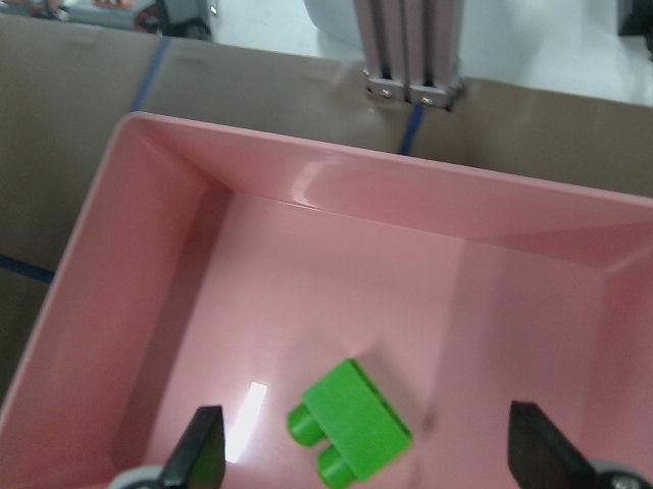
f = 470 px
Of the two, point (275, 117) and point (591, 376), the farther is point (275, 117).
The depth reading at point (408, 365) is 31.9 centimetres.
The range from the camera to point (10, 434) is 26.4 centimetres.
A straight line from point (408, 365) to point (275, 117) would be 22.1 centimetres long.
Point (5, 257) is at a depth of 41.7 centimetres.
